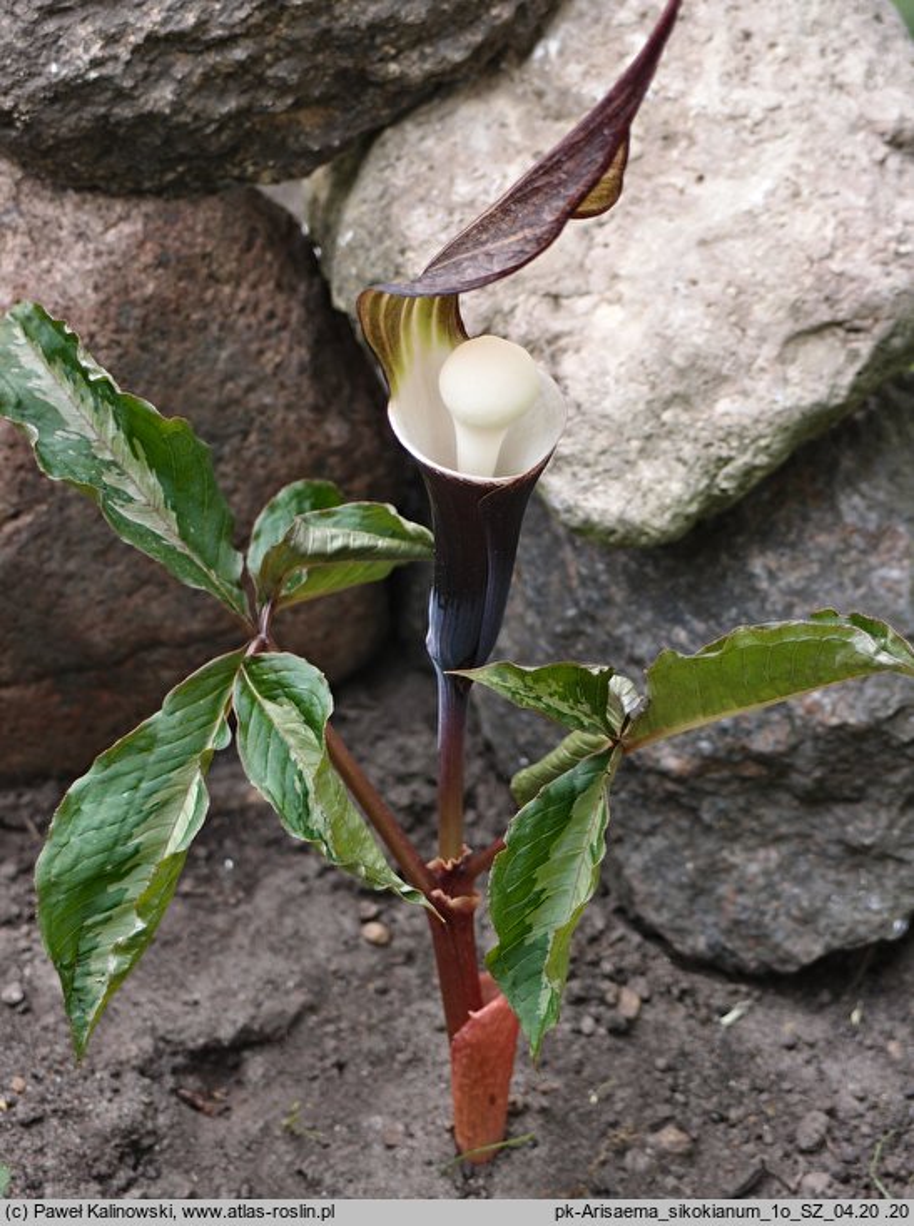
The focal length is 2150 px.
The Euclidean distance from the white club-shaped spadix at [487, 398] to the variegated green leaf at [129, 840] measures sixteen centimetres.
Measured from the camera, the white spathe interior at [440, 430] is sixty centimetres away.
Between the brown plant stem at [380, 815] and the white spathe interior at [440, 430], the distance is twelve centimetres.
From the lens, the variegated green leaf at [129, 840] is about fifty-nine centimetres away.
